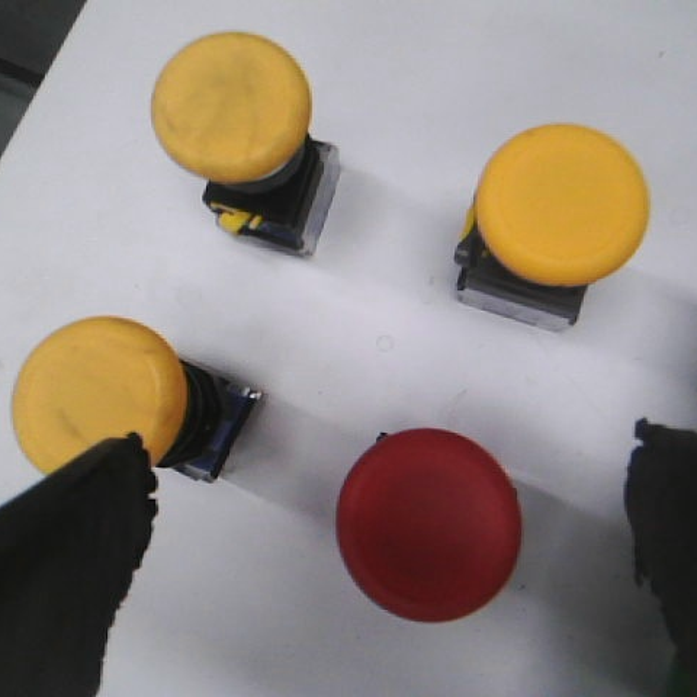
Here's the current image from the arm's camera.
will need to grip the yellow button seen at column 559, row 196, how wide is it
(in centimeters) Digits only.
3.8
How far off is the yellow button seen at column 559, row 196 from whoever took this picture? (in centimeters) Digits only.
15.9
